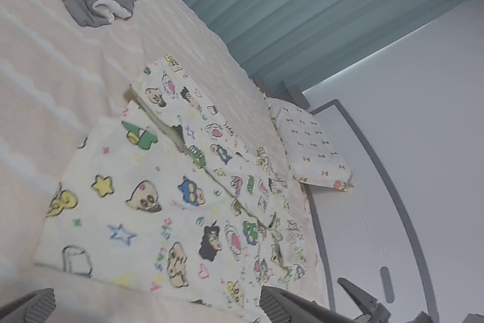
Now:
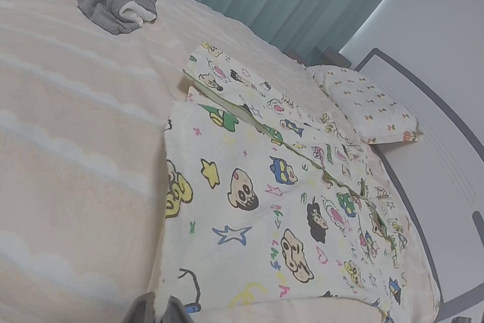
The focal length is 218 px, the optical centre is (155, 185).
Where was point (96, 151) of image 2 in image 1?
[21, 151]
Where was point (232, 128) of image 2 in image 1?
[146, 147]
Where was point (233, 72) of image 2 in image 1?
[185, 89]
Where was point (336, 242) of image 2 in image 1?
[226, 264]
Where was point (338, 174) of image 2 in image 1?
[252, 205]
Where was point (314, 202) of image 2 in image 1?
[214, 225]
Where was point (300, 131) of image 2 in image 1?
[227, 159]
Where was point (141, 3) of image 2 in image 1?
[119, 0]
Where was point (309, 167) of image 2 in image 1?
[221, 193]
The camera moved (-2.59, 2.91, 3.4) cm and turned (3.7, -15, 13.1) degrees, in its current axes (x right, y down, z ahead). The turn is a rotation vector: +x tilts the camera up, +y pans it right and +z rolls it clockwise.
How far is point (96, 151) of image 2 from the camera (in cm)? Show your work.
Same point in image 1: (21, 151)
Lens distortion: too large to triangulate
Depth: about 16.1 cm
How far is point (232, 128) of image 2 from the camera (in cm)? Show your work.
Same point in image 1: (146, 147)
Lens distortion: small
With the camera's turn undone = (146, 147) rotated by (-3.7, 15, -13.1) degrees = (196, 157)
Parallax in x = 196 - 232 = -36 px
Pixels from centre = 196 - 155 = 41 px
Depth = (focal length * move right - pixels from centre * move ahead) / parallax = (218 * (-2.59) - 41 * 3.4) / (-36) = (-564.62 - 139.4) / (-36) = -704.02 / (-36) = 19.6 cm
